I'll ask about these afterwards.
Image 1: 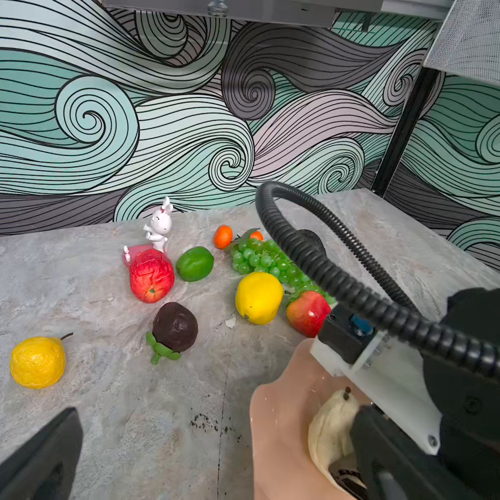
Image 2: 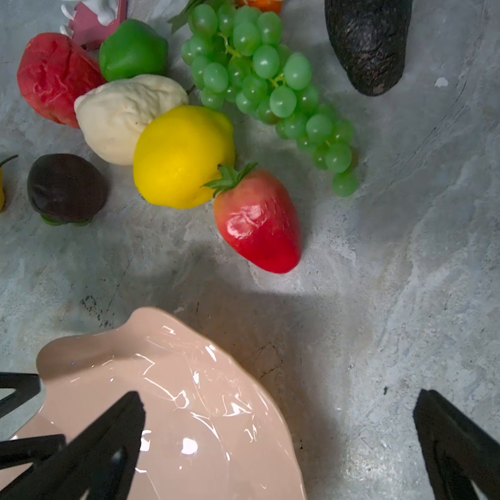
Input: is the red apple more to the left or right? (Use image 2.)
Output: Left.
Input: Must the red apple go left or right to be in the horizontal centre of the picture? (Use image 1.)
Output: Right.
